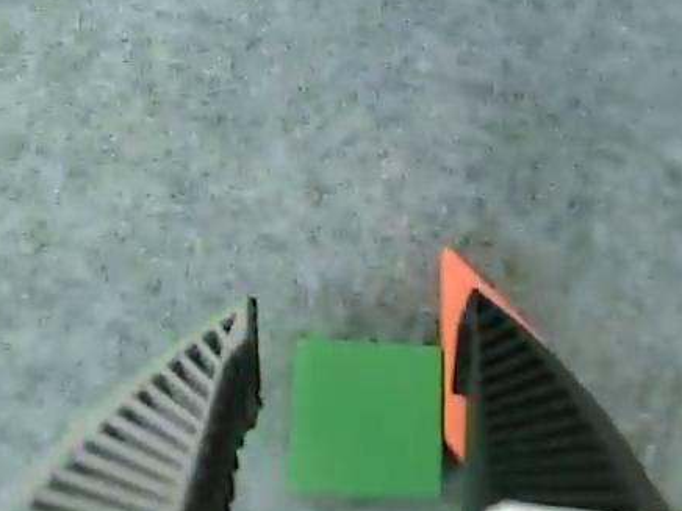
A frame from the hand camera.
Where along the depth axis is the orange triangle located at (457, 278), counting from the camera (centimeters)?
approximately 17.7 centimeters
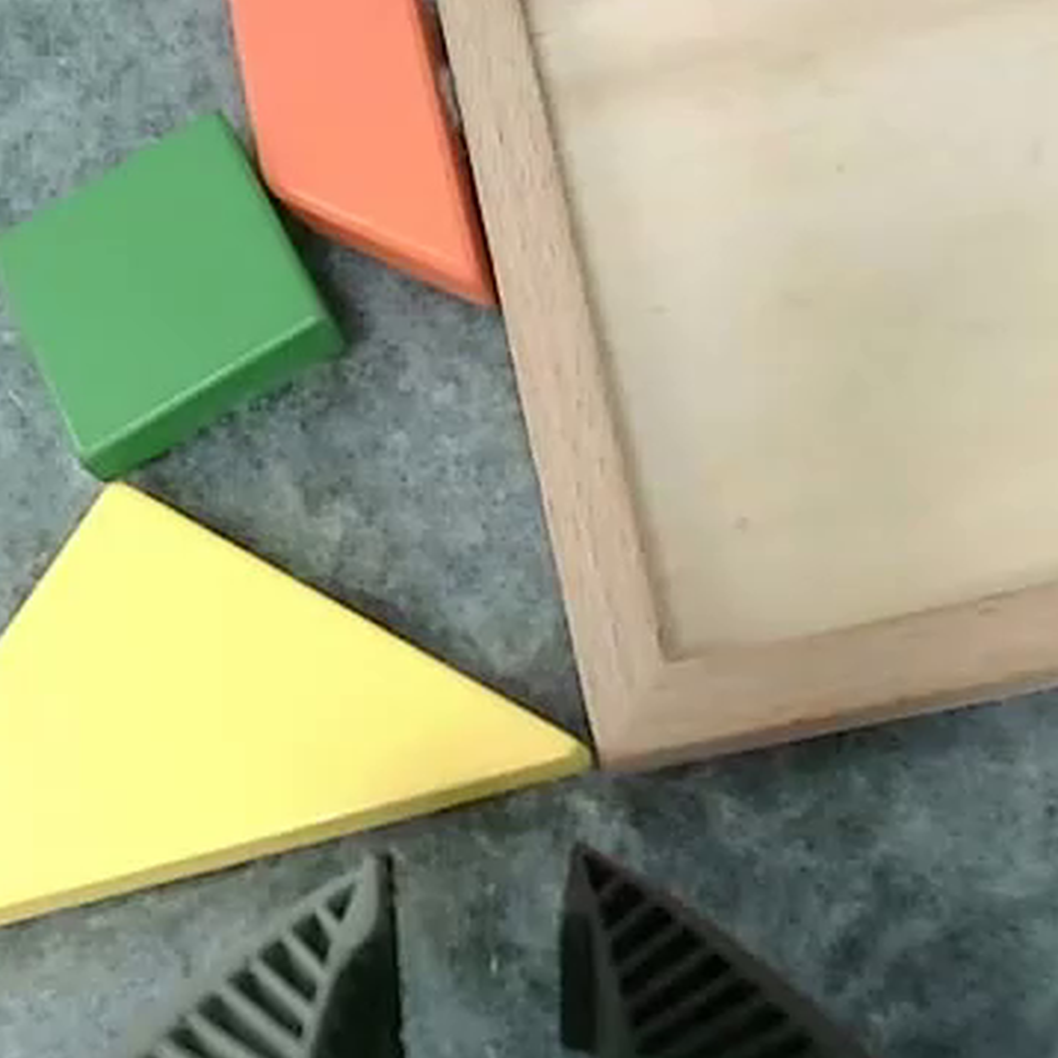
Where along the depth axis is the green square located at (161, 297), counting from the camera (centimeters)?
approximately 16.2 centimeters
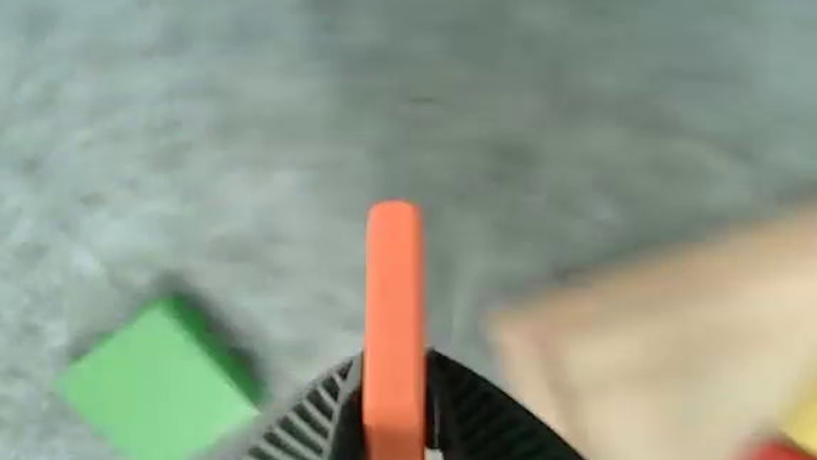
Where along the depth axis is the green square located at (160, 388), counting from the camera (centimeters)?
approximately 15.2 centimeters
